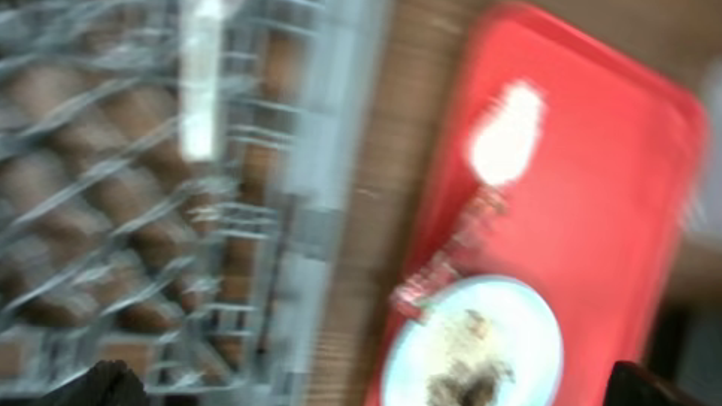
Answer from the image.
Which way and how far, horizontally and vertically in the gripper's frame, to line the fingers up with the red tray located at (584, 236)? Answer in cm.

right 20.2cm, down 15.3cm

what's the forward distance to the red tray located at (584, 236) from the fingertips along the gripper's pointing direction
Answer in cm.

about 34.3cm

